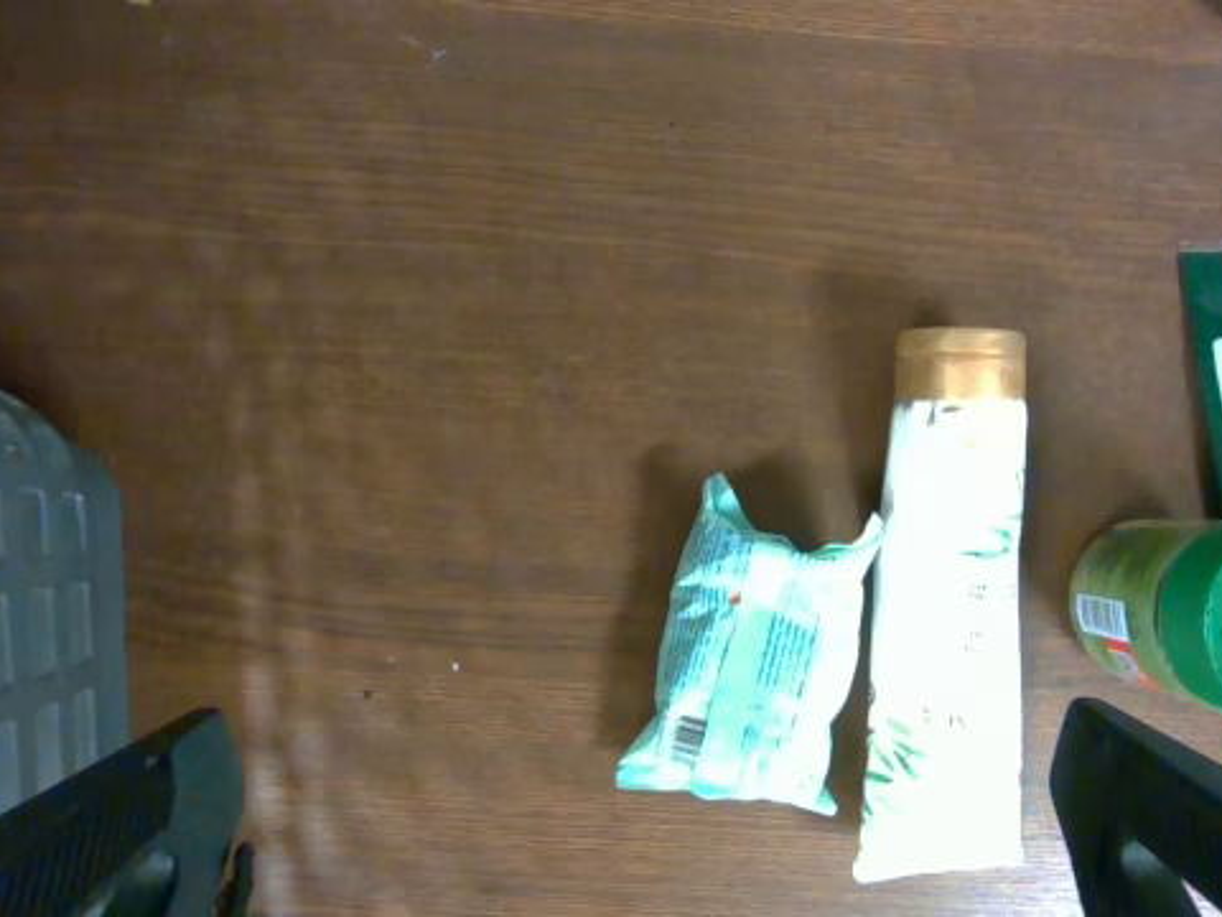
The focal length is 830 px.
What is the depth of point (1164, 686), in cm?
29.3
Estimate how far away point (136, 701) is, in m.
0.33
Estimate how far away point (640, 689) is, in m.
0.34
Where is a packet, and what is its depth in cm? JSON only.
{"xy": [759, 645], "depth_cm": 31.0}
